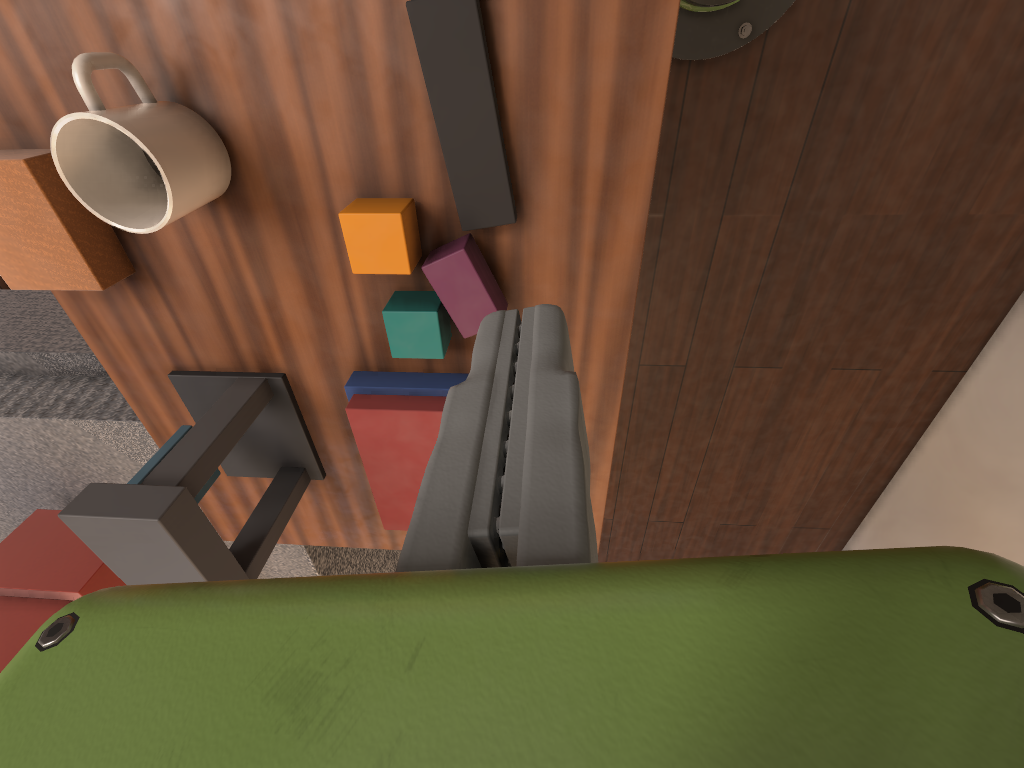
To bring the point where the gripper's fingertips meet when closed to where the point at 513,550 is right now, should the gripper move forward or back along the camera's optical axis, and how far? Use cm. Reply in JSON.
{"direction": "back", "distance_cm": 7.4}

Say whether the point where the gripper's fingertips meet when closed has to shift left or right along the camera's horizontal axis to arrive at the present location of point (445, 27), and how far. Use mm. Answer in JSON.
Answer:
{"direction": "left", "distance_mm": 58}

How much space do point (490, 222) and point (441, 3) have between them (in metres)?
0.17

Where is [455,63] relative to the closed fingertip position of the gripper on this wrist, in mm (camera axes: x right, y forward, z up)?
(-52, 231, 237)

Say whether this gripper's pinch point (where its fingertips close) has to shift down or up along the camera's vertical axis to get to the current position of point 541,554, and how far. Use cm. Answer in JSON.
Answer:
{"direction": "down", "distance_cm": 4.6}

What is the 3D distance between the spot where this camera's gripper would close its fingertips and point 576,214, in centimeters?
35.0

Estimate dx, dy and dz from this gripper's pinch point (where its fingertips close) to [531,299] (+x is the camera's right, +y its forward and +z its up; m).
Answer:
(0.016, 0.374, 0.072)

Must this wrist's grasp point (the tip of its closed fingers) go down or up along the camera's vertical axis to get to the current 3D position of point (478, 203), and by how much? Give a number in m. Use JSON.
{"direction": "up", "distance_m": 0.149}

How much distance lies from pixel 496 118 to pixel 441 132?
0.164 ft

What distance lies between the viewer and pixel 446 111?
1.301 ft

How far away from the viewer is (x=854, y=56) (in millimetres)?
993

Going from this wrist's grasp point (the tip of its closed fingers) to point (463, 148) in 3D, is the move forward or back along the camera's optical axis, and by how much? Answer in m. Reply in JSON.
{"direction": "forward", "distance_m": 0.269}

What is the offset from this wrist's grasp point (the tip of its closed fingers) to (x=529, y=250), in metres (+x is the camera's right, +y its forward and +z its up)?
(0.012, 0.340, 0.117)

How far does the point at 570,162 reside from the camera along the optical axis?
0.43m

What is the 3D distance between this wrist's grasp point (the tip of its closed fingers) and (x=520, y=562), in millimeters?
95

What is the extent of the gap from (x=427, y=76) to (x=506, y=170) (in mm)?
96

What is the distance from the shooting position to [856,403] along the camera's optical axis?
154.1 centimetres

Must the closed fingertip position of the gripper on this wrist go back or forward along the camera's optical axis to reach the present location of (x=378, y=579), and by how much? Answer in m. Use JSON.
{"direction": "back", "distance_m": 0.092}

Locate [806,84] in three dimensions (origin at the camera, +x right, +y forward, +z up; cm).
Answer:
(65.6, 102.9, 66.7)

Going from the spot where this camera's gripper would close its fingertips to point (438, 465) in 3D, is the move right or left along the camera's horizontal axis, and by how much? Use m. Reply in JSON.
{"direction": "left", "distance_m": 0.019}
